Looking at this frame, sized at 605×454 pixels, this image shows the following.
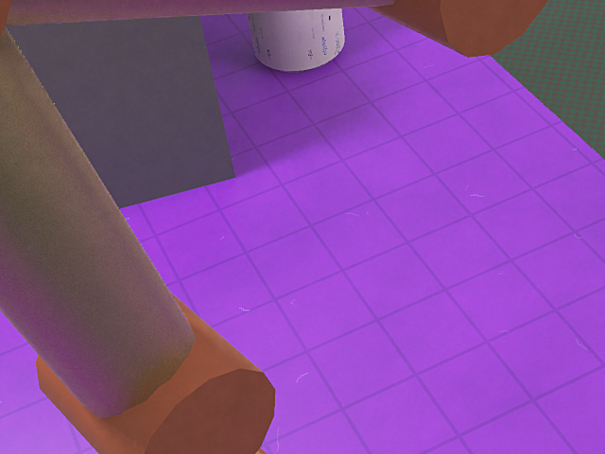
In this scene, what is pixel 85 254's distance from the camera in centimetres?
39.5

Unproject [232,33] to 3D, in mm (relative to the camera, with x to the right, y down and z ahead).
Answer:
(-68, -187, 1004)

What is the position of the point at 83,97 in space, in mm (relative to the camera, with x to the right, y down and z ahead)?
(-162, -95, 764)

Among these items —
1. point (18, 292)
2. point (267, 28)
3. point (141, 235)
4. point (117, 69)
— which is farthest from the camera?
point (267, 28)

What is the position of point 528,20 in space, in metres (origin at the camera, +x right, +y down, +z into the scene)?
(0.098, -0.090, 0.450)

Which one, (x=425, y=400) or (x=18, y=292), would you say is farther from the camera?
(x=425, y=400)

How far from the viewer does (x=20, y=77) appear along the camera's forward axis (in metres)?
0.35

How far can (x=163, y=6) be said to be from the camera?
35.8cm

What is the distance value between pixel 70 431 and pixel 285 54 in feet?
1.31

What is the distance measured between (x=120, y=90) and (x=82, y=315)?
1.263 feet

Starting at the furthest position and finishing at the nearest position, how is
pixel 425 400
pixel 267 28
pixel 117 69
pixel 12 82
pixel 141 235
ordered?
pixel 267 28
pixel 141 235
pixel 117 69
pixel 425 400
pixel 12 82

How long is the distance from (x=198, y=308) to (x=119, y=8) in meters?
0.43

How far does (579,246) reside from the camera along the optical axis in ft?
2.48

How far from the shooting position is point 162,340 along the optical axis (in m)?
0.45

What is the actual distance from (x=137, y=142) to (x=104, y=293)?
40.5cm

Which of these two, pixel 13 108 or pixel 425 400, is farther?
pixel 425 400

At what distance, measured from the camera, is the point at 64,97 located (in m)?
0.76

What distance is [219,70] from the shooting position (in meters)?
0.96

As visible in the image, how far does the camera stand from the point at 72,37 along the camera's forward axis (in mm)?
729

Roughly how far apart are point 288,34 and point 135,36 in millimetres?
203

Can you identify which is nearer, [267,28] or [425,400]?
[425,400]

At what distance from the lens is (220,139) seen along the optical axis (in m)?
0.82

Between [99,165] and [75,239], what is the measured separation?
0.43m
